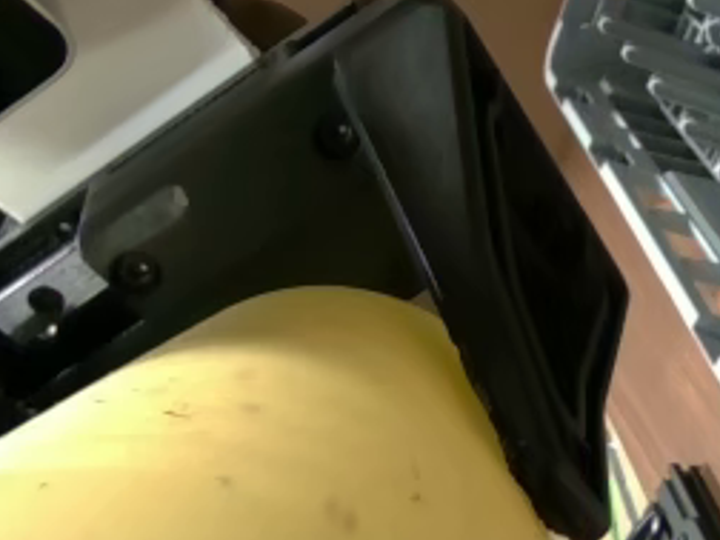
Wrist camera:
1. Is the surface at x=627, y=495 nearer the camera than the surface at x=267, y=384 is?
Nope
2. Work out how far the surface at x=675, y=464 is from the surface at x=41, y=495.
55.3 cm
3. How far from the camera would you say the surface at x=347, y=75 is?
13.7 cm
